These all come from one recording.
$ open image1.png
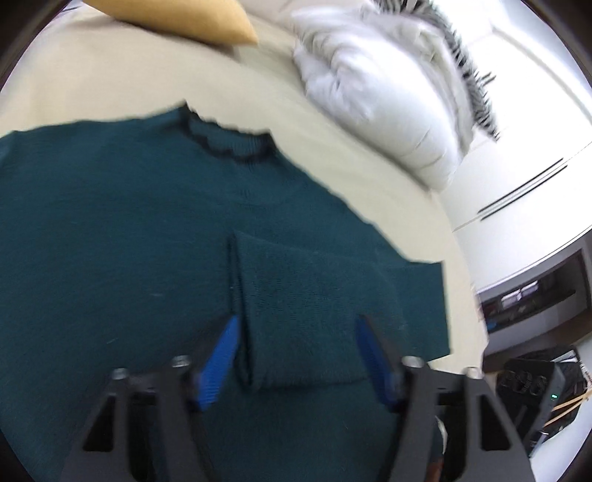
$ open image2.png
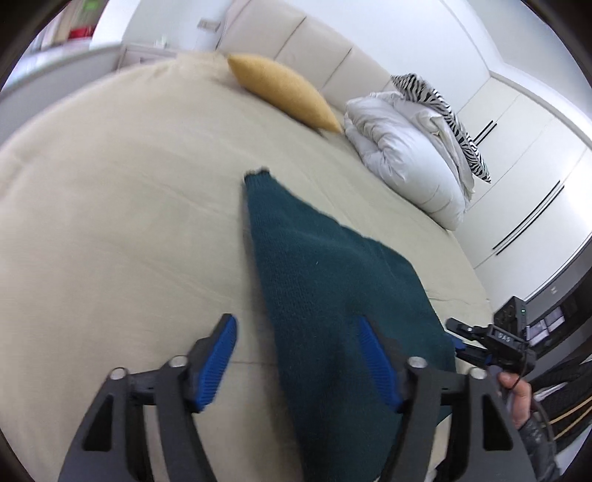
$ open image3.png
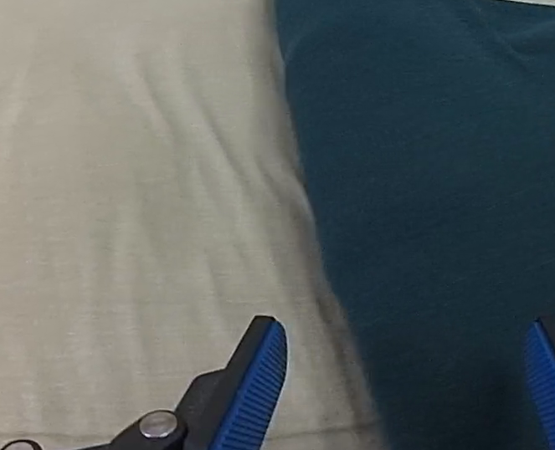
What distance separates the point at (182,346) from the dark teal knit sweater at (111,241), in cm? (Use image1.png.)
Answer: 6.7
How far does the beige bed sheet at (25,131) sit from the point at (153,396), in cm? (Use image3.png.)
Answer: 12.8
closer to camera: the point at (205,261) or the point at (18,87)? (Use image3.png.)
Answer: point at (205,261)
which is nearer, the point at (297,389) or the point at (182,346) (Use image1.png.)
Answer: point at (182,346)
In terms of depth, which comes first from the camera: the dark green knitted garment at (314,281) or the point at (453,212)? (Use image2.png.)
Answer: dark green knitted garment at (314,281)
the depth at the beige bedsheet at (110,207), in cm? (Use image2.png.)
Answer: 14.3
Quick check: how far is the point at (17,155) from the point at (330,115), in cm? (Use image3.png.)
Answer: 13.7
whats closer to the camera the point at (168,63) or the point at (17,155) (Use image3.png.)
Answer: point at (17,155)
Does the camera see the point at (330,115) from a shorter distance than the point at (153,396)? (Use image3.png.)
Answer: No
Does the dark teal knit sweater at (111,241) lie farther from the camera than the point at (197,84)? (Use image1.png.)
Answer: No
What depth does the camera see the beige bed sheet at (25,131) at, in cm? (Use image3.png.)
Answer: 20.9
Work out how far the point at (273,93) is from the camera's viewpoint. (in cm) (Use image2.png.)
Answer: 52.9
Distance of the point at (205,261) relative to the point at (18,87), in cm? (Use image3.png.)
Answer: 13.1
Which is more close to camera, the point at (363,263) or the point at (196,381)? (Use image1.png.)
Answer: point at (196,381)
